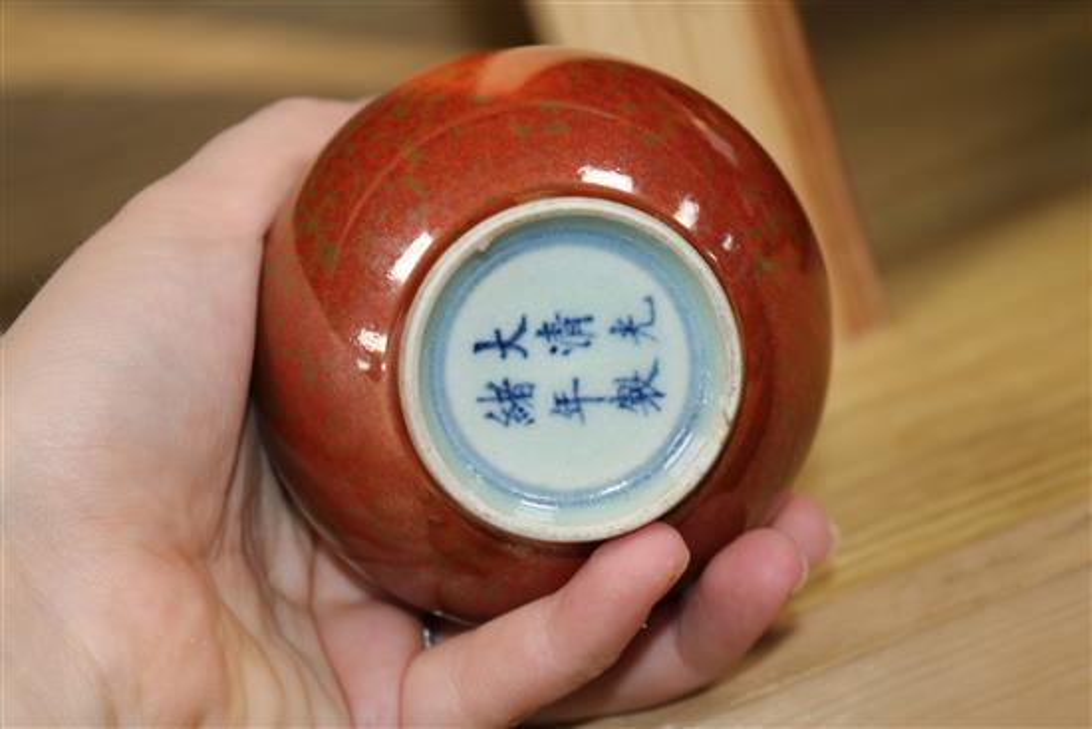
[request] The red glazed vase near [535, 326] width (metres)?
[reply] Around 0.085 m, I'd say.
